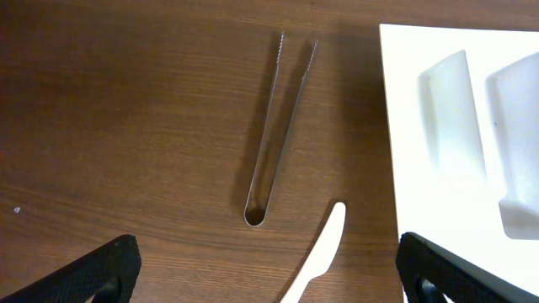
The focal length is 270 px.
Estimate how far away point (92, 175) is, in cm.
28.9
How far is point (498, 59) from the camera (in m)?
0.303
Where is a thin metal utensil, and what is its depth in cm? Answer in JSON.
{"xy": [257, 218], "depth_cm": 28.4}
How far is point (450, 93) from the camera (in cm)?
29.5
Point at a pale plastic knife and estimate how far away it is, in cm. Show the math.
Pixel: (315, 268)
Opposite edges: (310, 252), (330, 263)
Size in the image = √((330 - 310)² + (263 - 252)²) = 23 px
Real size ≈ 2.3 cm
Depth = focal length · real size / size in the image = 270 · 2.3 / 23 = 27.0 cm
